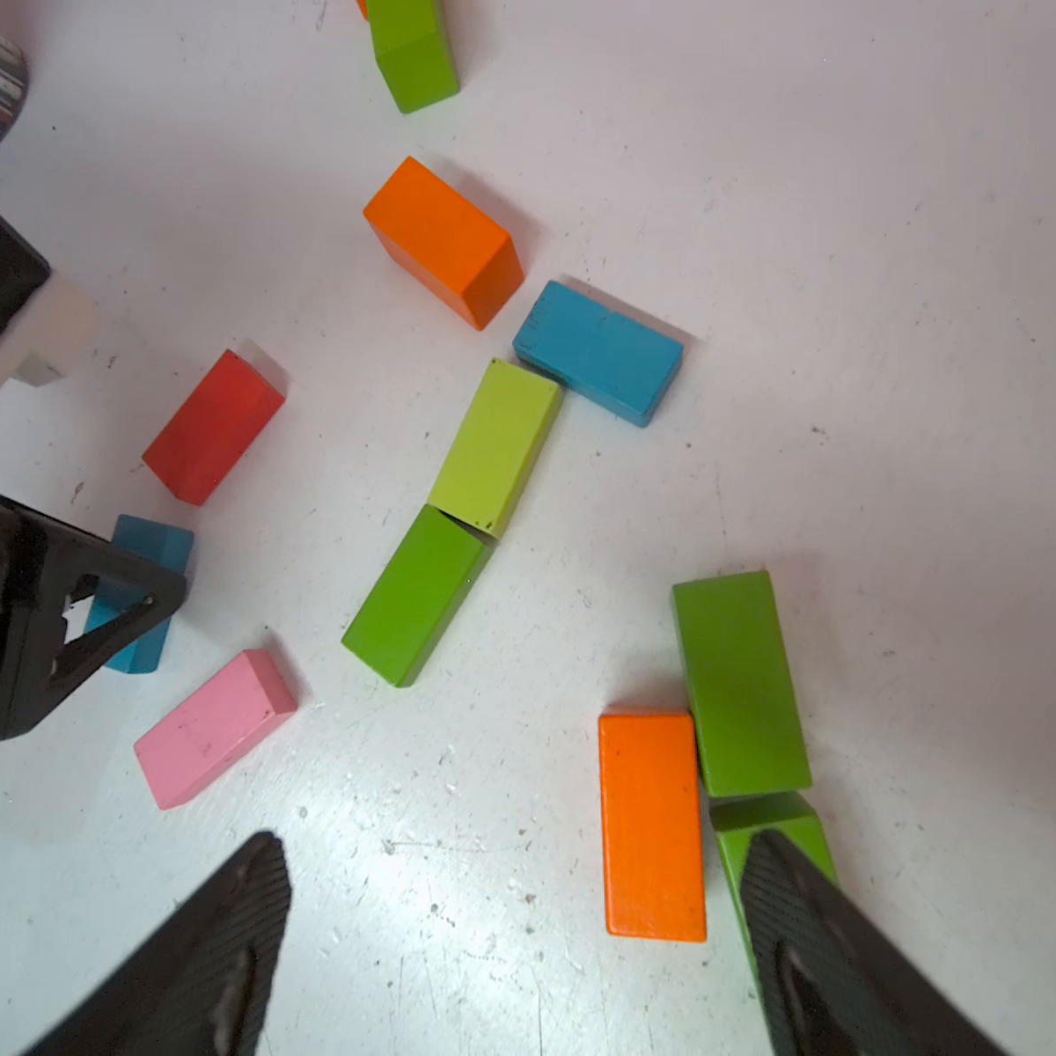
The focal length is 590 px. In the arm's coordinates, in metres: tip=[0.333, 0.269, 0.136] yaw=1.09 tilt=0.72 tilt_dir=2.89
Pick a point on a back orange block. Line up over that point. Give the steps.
Back orange block: pixel (648, 742)
Spot straight below the gripper: (593, 764)
Offset right in the image ≈ 0.020 m
Offset up in the image ≈ 0.009 m
Image right, in the arm's axes = (cos(yaw), sin(yaw)) = (cos(1.09), sin(1.09)) = (0.462, 0.887)
Image up, in the arm's axes = (-sin(yaw), cos(yaw)) = (-0.887, 0.462)
Move = offset right × image right + offset up × image up = 0.020 × (0.462, 0.887) + 0.009 × (-0.887, 0.462) = (0.001, 0.022) m
Goal = tip + move = (0.333, 0.269) + (0.001, 0.022) = (0.334, 0.291) m
Length of the move = √(0.001² + 0.022²) = 0.022 m
Lined up already (within 0.02 m)? 0.022 ≥ 0.02, so no
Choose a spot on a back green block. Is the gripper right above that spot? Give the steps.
Back green block: pixel (741, 694)
Spot straight below the gripper: (593, 764)
Offset right in the image ≈ 0.048 m
Offset up in the image ≈ 0.023 m
Image right, in the arm's axes = (cos(yaw), sin(yaw)) = (cos(1.09), sin(1.09)) = (0.462, 0.887)
Image up, in the arm's axes = (-sin(yaw), cos(yaw)) = (-0.887, 0.462)
Move = offset right × image right + offset up × image up = 0.048 × (0.462, 0.887) + 0.023 × (-0.887, 0.462) = (0.002, 0.053) m
Goal = tip + move = (0.333, 0.269) + (0.002, 0.053) = (0.335, 0.322) m
Length of the move = √(0.002² + 0.053²) = 0.053 m
Lined up (within 0.02 m)? 0.053 ≥ 0.02, so no
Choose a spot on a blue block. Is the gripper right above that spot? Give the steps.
Blue block: pixel (583, 342)
Spot straight below the gripper: (593, 764)
Offset right in the image ≈ 0.001 m
Offset up in the image ≈ 0.144 m
Image right, in the arm's axes = (cos(yaw), sin(yaw)) = (cos(1.09), sin(1.09)) = (0.462, 0.887)
Image up, in the arm's axes = (-sin(yaw), cos(yaw)) = (-0.887, 0.462)
Move = offset right × image right + offset up × image up = 0.001 × (0.462, 0.887) + 0.144 × (-0.887, 0.462) = (-0.127, 0.067) m
Goal = tip + move = (0.333, 0.269) + (-0.127, 0.067) = (0.206, 0.336) m
Length of the move = √((-0.127)² + 0.067²) = 0.144 m
Lined up (within 0.02 m)? 0.144 ≥ 0.02, so no
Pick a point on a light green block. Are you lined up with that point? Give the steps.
Light green block: pixel (512, 412)
Spot straight below the gripper: (593, 764)
Offset right in the image ≈ -0.027 m
Offset up in the image ≈ 0.120 m
Image right, in the arm's axes = (cos(yaw), sin(yaw)) = (cos(1.09), sin(1.09)) = (0.462, 0.887)
Image up, in the arm's axes = (-sin(yaw), cos(yaw)) = (-0.887, 0.462)
Move = offset right × image right + offset up × image up = -0.027 × (0.462, 0.887) + 0.120 × (-0.887, 0.462) = (-0.119, 0.031) m
Goal = tip + move = (0.333, 0.269) + (-0.119, 0.031) = (0.214, 0.300) m
Length of the move = √((-0.119)² + 0.031²) = 0.123 m
Lined up (within 0.02 m)? 0.123 ≥ 0.02, so no
